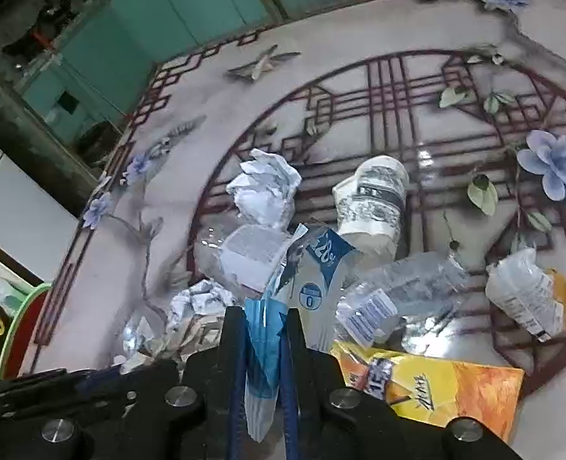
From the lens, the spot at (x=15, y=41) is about two thousand sixty-one millimetres away.
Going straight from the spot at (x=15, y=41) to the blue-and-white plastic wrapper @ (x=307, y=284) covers two thousand nine hundred fifty-seven millimetres.
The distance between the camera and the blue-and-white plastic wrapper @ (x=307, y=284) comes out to one hundred sixty-three millimetres.
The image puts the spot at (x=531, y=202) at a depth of two hundred eighty-one millimetres.
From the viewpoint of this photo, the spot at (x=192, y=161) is five hundred five millimetres away.
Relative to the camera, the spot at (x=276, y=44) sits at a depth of six hundred nine millimetres.
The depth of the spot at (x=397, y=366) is two hundred twenty-two millimetres.
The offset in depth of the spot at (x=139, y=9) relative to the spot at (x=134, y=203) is one thousand eight hundred ninety-eight millimetres.
